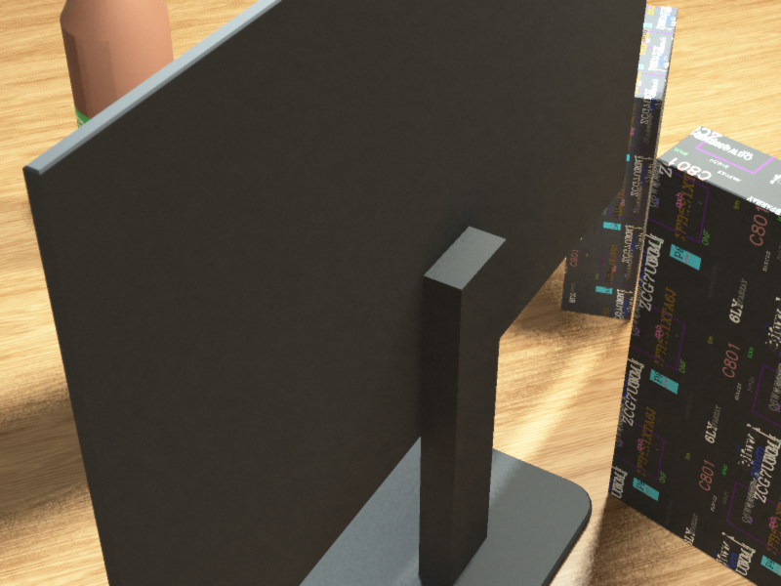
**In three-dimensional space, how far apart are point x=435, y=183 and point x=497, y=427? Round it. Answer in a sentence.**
A string stretched from point x=435, y=183 to point x=497, y=427 would measure 37 cm.

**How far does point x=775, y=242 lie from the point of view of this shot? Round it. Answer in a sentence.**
In this image, the depth of point x=775, y=242 is roughly 82 cm.

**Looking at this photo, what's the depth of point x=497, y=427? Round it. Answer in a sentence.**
Point x=497, y=427 is at a depth of 110 cm.

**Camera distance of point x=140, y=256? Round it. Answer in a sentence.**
The camera depth at point x=140, y=256 is 54 cm.

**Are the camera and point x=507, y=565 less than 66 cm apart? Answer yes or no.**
No

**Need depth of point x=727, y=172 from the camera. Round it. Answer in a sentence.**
Judging by eye, point x=727, y=172 is 84 cm from the camera.

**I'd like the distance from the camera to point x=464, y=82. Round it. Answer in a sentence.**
The estimated depth of point x=464, y=82 from the camera is 76 cm.

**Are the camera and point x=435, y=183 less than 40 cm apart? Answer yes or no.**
No

